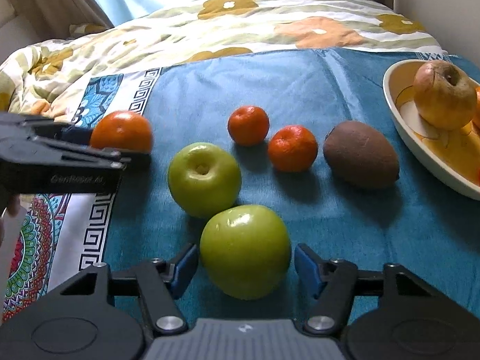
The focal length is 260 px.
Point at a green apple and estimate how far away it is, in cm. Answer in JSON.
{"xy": [245, 242], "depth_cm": 11.9}
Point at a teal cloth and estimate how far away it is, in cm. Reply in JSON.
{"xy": [458, 242], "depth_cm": 15.3}
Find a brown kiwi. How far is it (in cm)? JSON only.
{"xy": [358, 155], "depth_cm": 17.6}
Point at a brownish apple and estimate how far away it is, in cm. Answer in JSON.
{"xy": [444, 94], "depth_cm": 16.9}
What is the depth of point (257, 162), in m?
0.222
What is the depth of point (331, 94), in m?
0.261
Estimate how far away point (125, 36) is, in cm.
87.6
